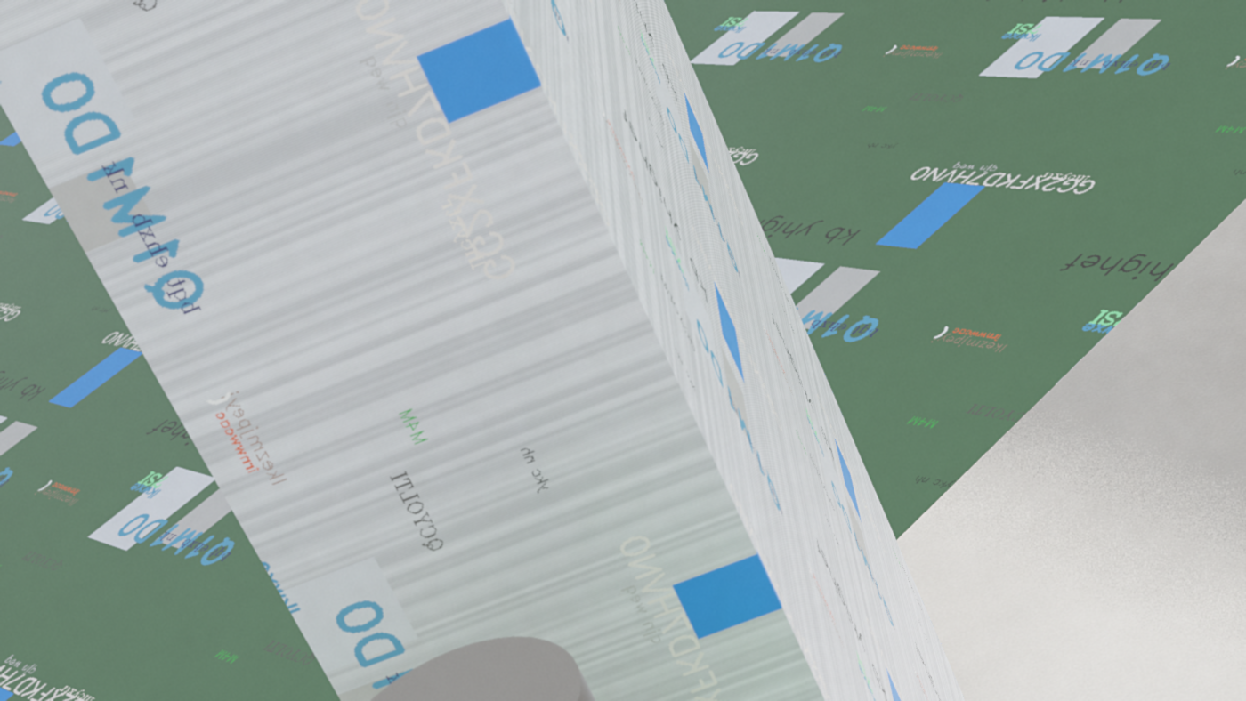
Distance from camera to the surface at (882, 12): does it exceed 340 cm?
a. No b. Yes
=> a
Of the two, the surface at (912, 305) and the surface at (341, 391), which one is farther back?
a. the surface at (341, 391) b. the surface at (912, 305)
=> b
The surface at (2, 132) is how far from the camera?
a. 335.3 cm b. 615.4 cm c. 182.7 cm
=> a
